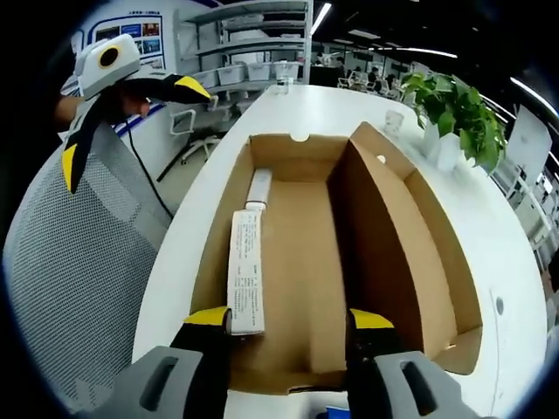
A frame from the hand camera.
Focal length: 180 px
Estimate the camera's range to pixel (371, 350).
=> It's roughly 0.062m from the lens.
How far does the camera sit from pixel (317, 177)?
=> Roughly 0.302m.
From the brown cardboard box at pixel (314, 244), how far is the lid at pixel (419, 254)?
=> Approximately 0.127m.
What is the distance between pixel (317, 177) and pixel (371, 350), measured point to point?
=> Somewhere around 0.276m.
